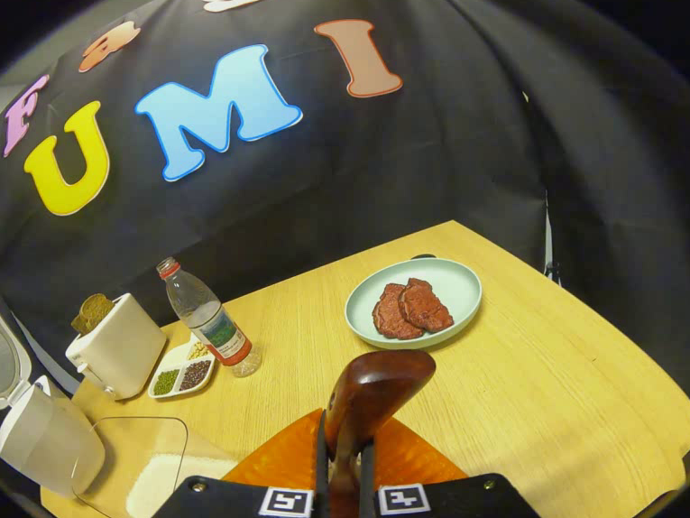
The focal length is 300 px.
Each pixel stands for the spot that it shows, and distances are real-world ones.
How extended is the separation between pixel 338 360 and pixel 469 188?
23.79 inches

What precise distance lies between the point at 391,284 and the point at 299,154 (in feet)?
1.353

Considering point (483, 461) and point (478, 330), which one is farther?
point (478, 330)

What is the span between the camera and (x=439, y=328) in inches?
13.27

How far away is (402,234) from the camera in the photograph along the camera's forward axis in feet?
2.483

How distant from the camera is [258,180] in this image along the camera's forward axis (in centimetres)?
63.7

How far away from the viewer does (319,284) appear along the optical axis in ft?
1.980

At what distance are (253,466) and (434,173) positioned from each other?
2.517 feet

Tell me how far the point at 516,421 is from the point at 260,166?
70.0 centimetres

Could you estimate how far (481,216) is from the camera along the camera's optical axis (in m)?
0.719

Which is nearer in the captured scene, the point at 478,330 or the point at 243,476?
the point at 243,476

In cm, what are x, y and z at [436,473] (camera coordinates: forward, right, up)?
(7.1, 3.3, -8.4)

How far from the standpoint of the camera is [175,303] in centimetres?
34.5

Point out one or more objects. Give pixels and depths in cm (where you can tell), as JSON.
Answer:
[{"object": "plastic bottle", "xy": [209, 319], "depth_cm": 36.2}, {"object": "white toaster", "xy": [118, 356], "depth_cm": 40.4}, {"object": "wooden table", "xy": [555, 392], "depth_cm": 20.0}, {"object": "dark wooden spoon", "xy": [380, 381], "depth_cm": 7.5}, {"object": "cooker", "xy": [36, 431]}]

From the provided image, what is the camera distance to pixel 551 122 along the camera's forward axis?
435mm

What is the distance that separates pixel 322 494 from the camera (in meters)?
0.061

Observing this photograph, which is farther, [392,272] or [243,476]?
[392,272]

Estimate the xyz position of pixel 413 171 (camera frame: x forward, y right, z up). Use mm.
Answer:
(697, 174, 255)
